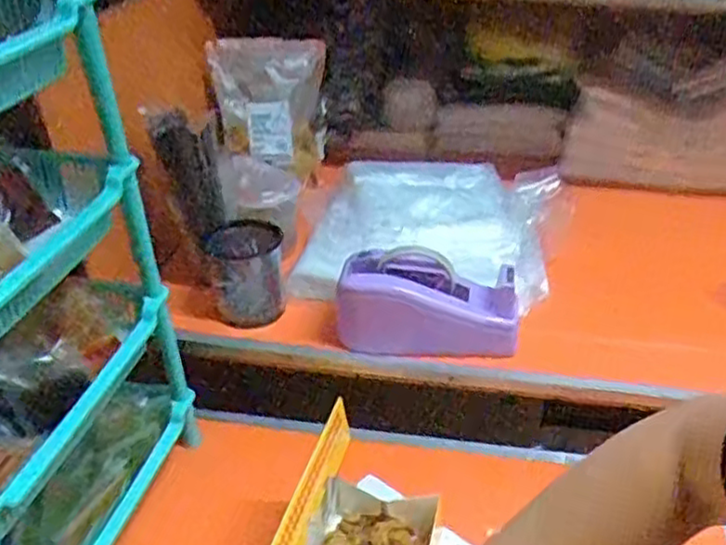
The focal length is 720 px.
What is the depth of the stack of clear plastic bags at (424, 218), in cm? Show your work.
Edges: (289, 273), (548, 292)
Real size ≈ 33.7 cm
Size in pixels = √((548 − 289)² + (292 − 273)²) = 260 px
Depth = focal length × real size ÷ size in pixels = 720 × 33.7 ÷ 260 = 93.3 cm
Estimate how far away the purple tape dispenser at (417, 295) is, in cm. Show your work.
Edges: (335, 300), (518, 303)
Real size ≈ 20.0 cm
Size in pixels = √((518 − 335)² + (303 − 300)²) = 183 px
Depth = focal length × real size ÷ size in pixels = 720 × 20.0 ÷ 183 = 78.7 cm
